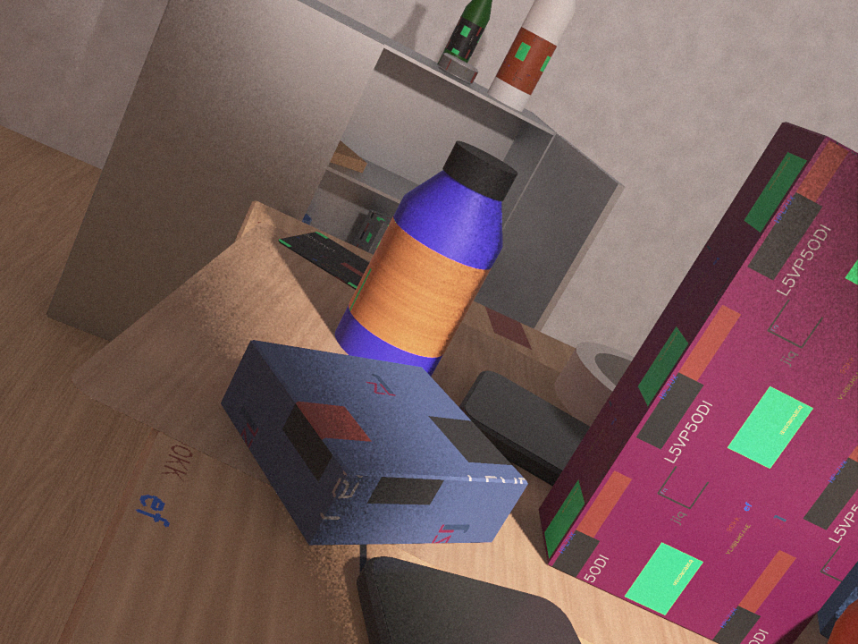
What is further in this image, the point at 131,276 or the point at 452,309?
the point at 131,276

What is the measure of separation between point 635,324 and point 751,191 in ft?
10.287

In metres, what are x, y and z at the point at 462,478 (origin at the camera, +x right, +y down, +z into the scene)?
(0.011, 0.049, 0.288)

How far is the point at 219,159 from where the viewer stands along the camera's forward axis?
6.140ft

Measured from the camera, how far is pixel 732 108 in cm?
309.4

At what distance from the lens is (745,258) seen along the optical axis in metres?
0.285

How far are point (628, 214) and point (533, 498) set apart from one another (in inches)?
115.92

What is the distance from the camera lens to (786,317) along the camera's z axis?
0.291 meters

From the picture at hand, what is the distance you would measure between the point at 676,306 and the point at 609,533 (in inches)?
3.24

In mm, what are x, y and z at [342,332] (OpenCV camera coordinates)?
(-39, 5, 410)

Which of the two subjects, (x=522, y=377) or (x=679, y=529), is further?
(x=522, y=377)

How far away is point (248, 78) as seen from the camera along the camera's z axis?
5.957 feet

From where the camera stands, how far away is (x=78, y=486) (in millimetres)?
1528

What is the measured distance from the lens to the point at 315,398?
28.8 cm

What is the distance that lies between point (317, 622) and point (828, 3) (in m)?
3.256

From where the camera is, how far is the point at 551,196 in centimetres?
182.9

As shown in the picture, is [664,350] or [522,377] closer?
[664,350]
